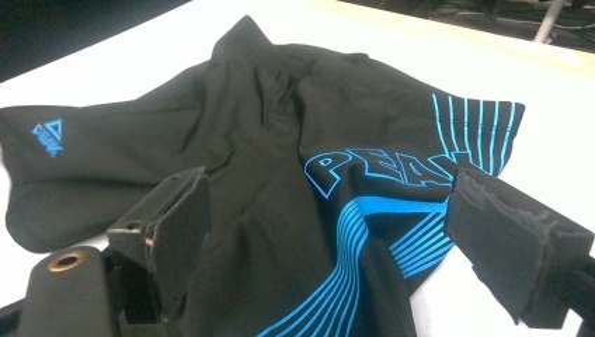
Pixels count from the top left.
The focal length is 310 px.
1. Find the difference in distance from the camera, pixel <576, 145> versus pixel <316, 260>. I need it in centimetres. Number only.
4.2
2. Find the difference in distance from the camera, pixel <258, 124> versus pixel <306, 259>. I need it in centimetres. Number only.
9.5
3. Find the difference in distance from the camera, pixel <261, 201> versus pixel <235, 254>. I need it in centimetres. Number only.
2.9
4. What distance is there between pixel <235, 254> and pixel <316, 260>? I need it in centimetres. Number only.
5.1
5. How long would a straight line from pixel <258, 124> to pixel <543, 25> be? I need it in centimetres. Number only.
174.6
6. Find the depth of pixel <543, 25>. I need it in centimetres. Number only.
140.9
